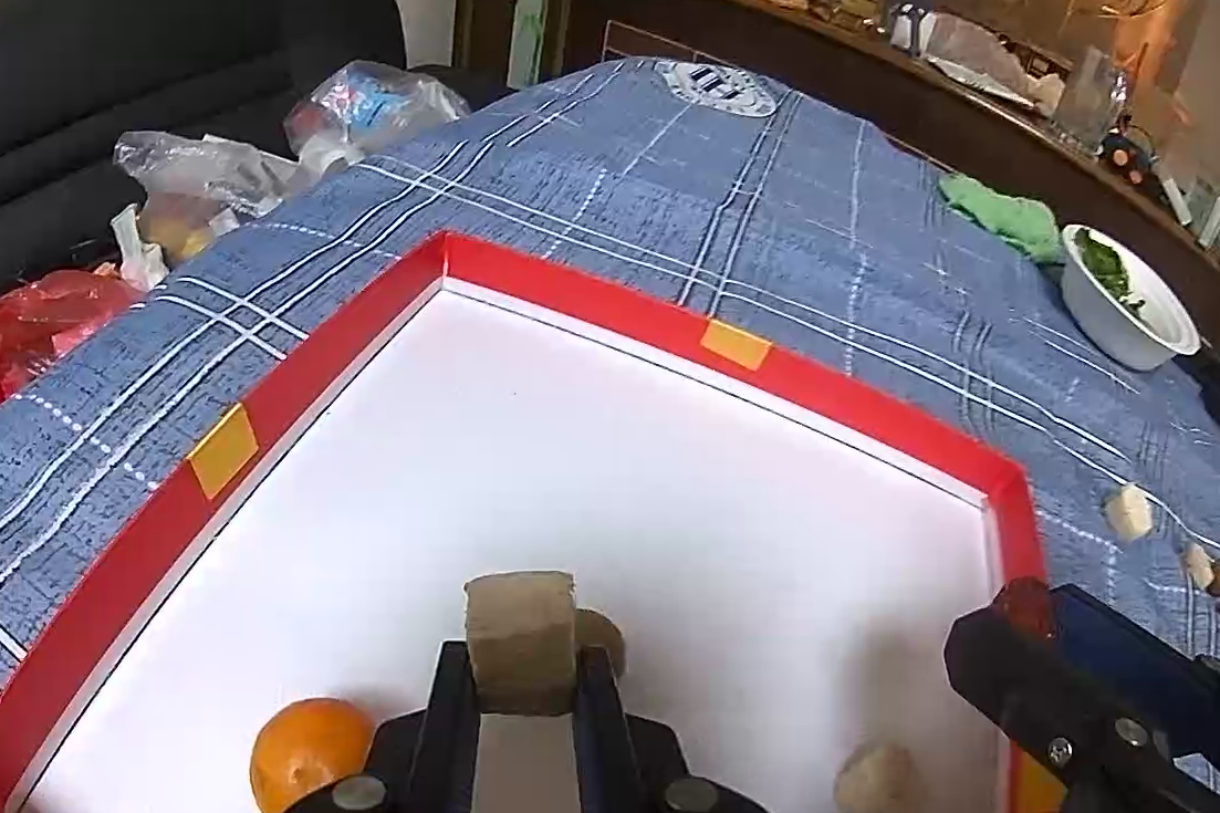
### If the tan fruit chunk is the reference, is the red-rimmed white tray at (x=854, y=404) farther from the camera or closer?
farther

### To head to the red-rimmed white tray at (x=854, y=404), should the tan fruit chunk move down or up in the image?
up

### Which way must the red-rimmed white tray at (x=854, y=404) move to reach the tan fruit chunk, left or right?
left

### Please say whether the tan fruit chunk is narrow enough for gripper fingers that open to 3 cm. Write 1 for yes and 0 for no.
1

